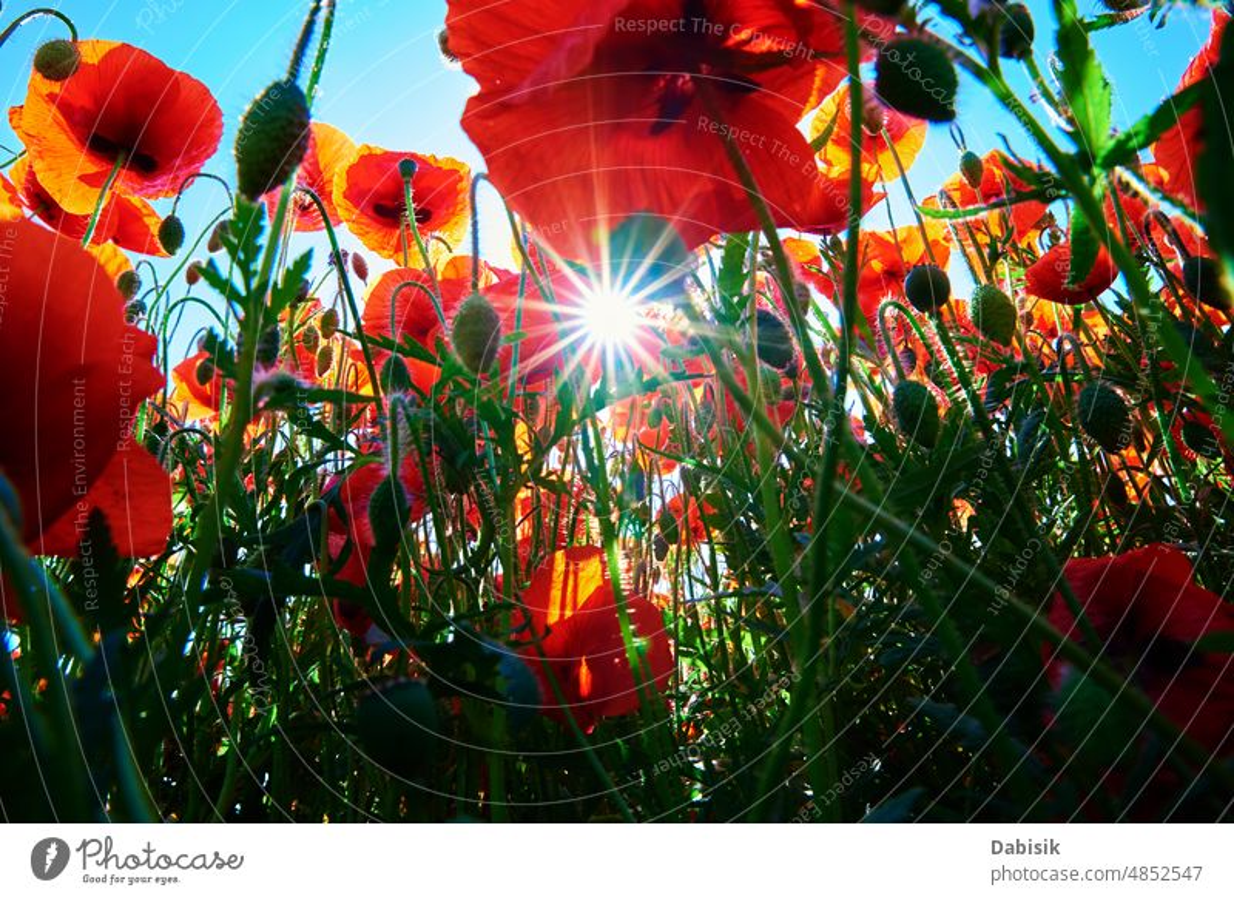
depth from camera for the orange poppy flower at pixel [116, 127]
a: 5.2 inches
b: 2.9 inches
c: 9.3 inches
d: 16.7 inches
=> d
open gripper how much for the green seed pod at pixel [272, 139]?
=> 0.5 inches
Next: overall length of the green seed pod at pixel [272, 139].
a: 5.4 inches
b: 2.9 inches
c: 1.5 inches
d: 0.8 inches
=> d
Width of the orange poppy flower at pixel [116, 127] please.
a: 3.3 inches
b: 6.4 inches
=> a
